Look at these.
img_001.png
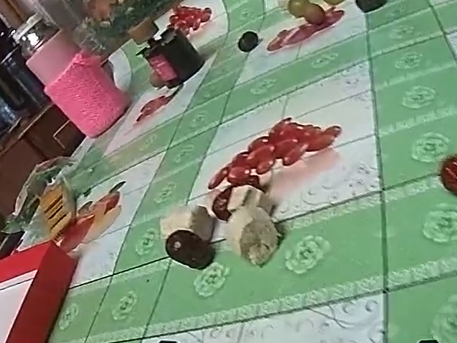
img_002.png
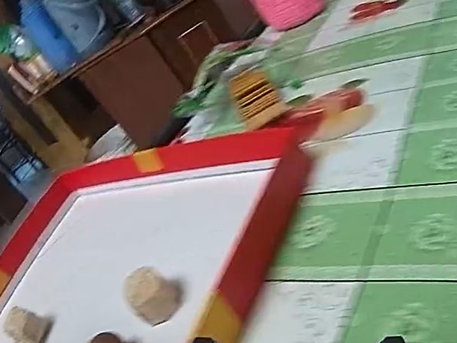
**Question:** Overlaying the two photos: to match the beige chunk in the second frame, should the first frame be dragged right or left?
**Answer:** Left

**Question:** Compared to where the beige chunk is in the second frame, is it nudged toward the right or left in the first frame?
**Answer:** Right

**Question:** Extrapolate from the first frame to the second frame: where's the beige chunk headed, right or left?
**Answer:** Left

